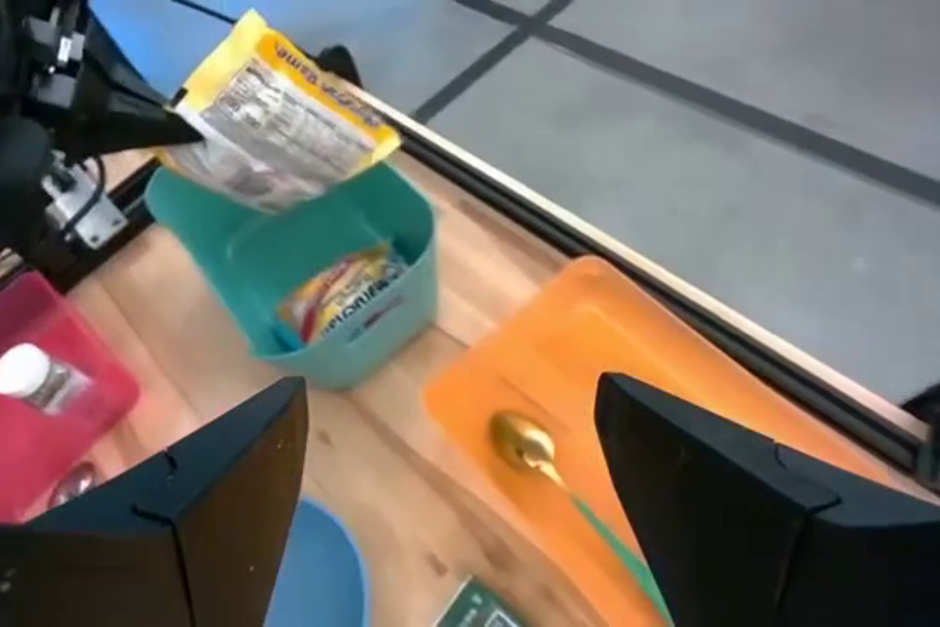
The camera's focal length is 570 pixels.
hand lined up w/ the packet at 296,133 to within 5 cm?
No
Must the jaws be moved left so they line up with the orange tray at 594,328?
No
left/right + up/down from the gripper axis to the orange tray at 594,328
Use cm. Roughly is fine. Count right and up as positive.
[15, -13]
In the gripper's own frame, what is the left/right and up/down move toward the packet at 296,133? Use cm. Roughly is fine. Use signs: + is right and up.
[-8, 3]
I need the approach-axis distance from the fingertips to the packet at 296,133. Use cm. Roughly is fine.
28
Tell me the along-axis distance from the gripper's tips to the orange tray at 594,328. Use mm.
366
